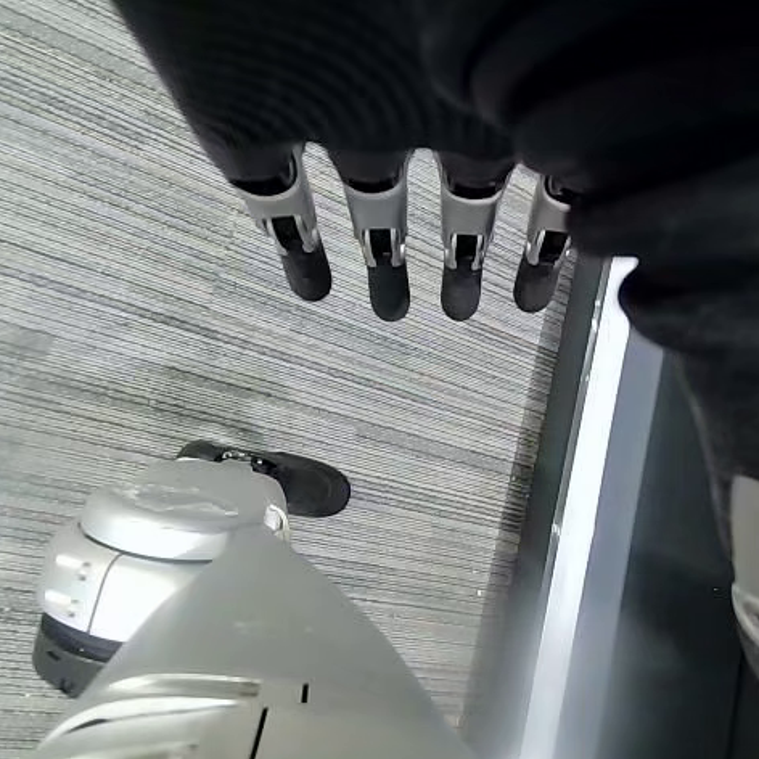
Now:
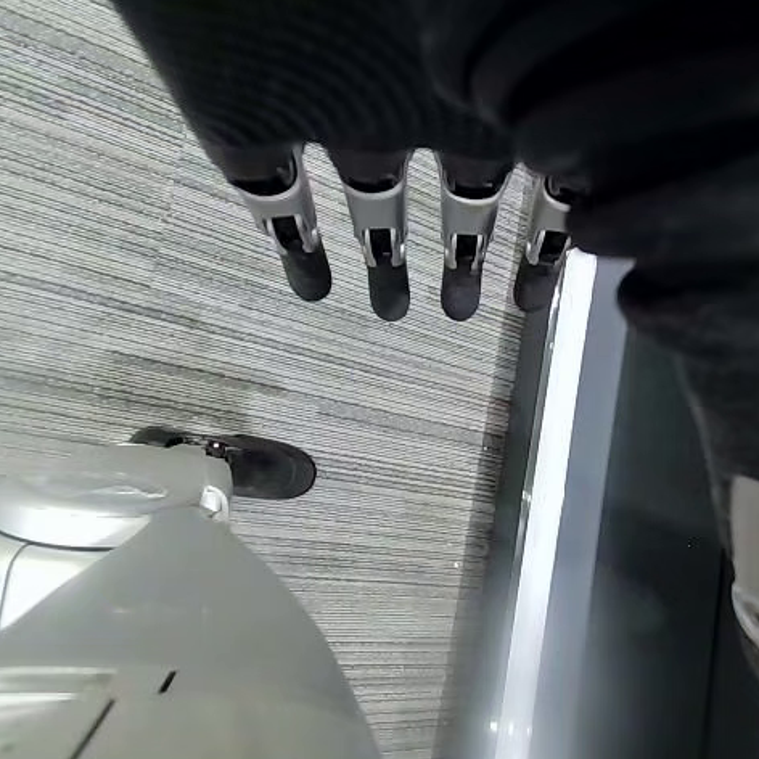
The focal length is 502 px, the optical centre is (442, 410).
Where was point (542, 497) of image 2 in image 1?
[570, 533]
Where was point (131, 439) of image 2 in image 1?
[181, 451]
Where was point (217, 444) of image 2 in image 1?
[261, 461]
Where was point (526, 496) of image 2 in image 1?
[556, 530]
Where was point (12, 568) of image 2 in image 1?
[107, 575]
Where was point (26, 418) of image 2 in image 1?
[85, 426]
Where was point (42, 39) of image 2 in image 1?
[126, 75]
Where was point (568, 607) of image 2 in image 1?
[592, 644]
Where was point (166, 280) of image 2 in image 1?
[224, 303]
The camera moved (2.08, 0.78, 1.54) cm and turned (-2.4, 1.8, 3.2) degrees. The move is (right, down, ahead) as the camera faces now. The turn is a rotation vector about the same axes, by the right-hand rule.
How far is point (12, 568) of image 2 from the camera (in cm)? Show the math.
In image 1: (107, 575)
Lens distortion: small
Without the rotation = (107, 575) rotated by (2.4, -1.8, -3.2) degrees = (98, 574)
Shift in x = 98 - 12 = 86 px
Pixels from centre = 98 - 442 = -344 px
Depth = (focal length · move right - pixels from centre · move ahead) / shift = (502 · 2.08 - (-344) · 1.54) / 86 = (1044.16 - (-529.76)) / 86 = 1573.92 / 86 = 18.3 cm
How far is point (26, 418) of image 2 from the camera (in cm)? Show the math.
In image 1: (85, 426)
Lens distortion: small
Without the rotation = (85, 426) rotated by (2.4, -1.8, -3.2) degrees = (62, 426)
Shift in x = 62 - 26 = 36 px
Pixels from centre = 62 - 442 = -380 px
Depth = (focal length · move right - pixels from centre · move ahead) / shift = (502 · 2.08 - (-380) · 1.54) / 36 = (1044.16 - (-585.2)) / 36 = 1629.36 / 36 = 45.3 cm
